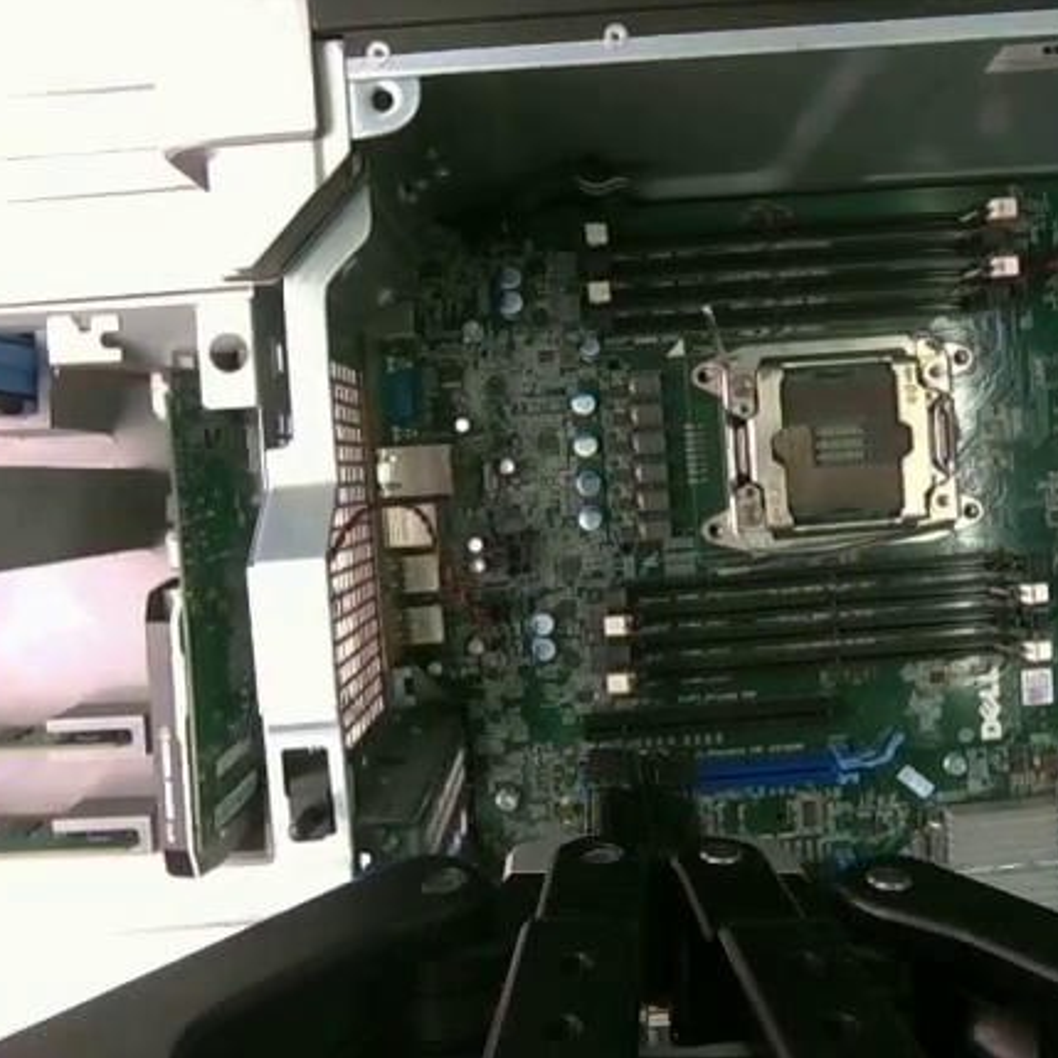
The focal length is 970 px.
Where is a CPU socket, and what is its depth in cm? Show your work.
Pixel: (837, 425)
Endpoints: (725, 450), (954, 436)
Apparent size = sqrt((954 - 725)**2 + (450 - 436)**2) = 229 px
True size ~ 8.3 cm
Distance = focal length * true size / apparent size = 970 * 8.3 / 229 = 35.2 cm
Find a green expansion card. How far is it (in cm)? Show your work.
Pixel: (200, 652)
Endpoints: (196, 370), (210, 866)
Apparent size = sqrt((210 - 196)**2 + (866 - 370)**2) = 496 px
True size ~ 15.3 cm
Distance = focal length * true size / apparent size = 970 * 15.3 / 496 = 29.9 cm
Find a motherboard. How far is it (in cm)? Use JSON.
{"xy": [810, 499], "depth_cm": 34.9}
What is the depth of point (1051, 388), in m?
0.352
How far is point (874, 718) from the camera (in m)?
0.353
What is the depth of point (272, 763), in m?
0.203
